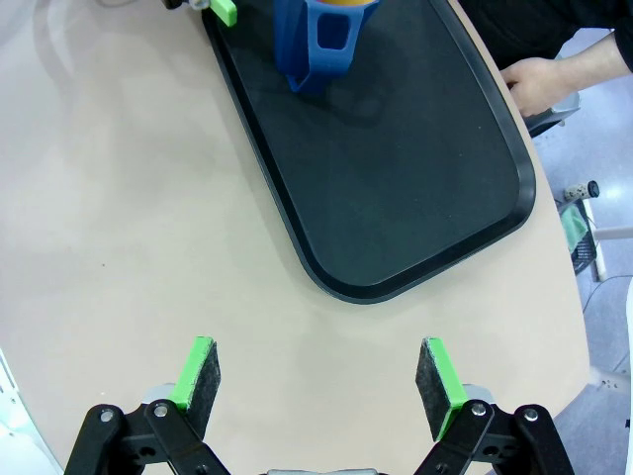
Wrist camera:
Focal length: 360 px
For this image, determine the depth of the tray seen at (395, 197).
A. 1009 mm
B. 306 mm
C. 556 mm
B. 306 mm
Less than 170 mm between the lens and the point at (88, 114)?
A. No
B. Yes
A. No
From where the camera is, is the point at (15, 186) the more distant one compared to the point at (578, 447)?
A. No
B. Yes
A. No
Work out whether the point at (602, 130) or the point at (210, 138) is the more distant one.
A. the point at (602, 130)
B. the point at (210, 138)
A. the point at (602, 130)
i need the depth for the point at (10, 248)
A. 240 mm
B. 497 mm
A. 240 mm
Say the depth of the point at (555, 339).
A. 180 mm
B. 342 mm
B. 342 mm
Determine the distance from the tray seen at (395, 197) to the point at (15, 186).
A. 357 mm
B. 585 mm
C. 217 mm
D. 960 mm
A. 357 mm
